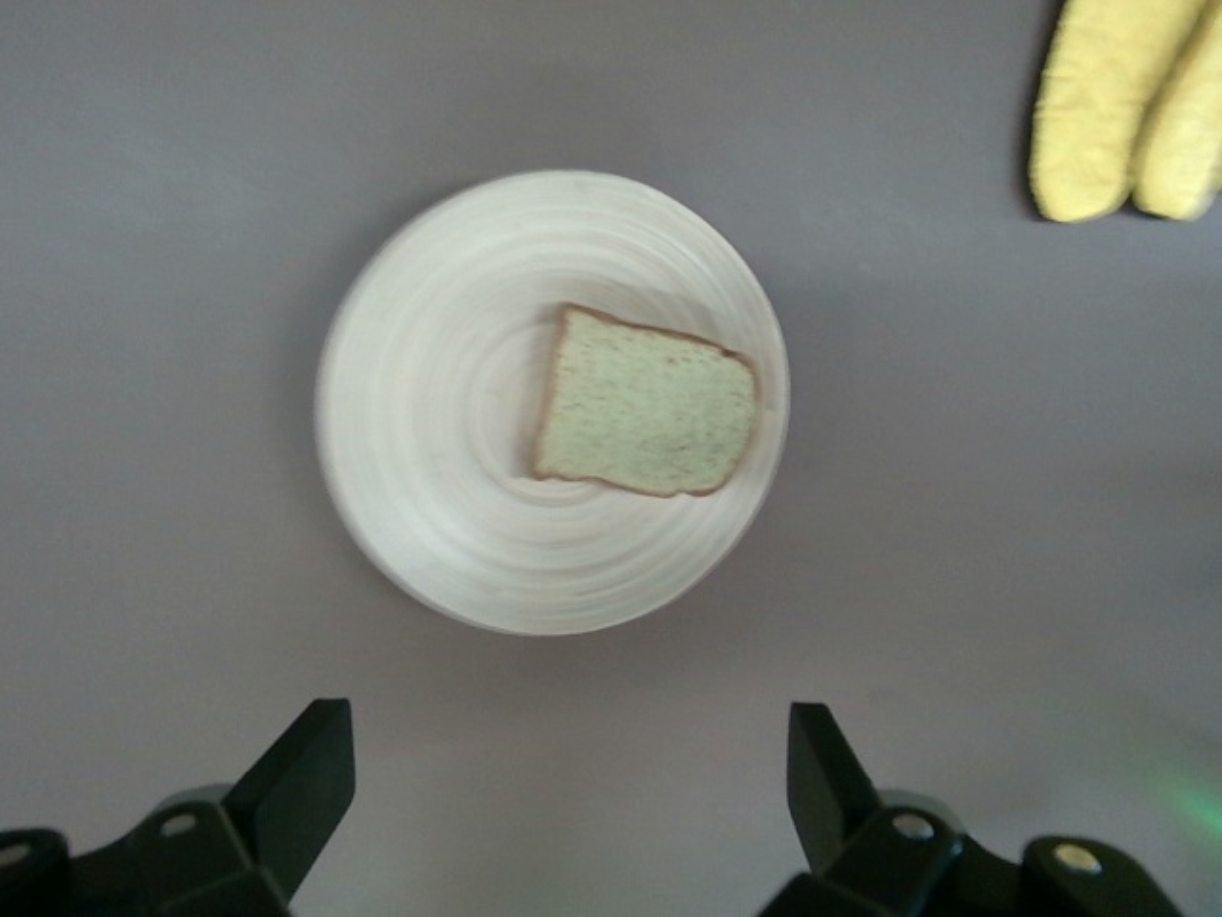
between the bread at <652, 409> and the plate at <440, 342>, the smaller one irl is the bread.
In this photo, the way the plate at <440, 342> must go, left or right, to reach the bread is right.
